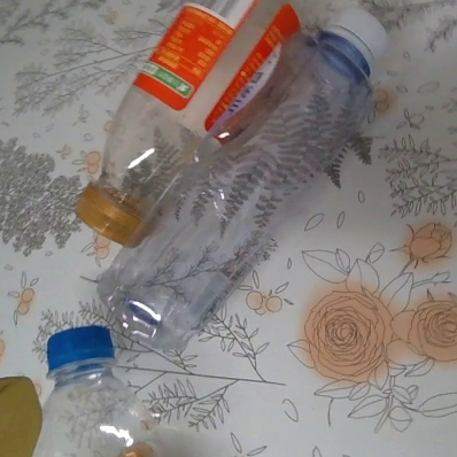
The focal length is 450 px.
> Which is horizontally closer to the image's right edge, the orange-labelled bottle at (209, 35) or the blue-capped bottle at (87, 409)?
the orange-labelled bottle
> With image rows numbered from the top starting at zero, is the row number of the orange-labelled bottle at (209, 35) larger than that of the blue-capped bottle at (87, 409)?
no
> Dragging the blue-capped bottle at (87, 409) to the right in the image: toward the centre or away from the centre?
toward the centre
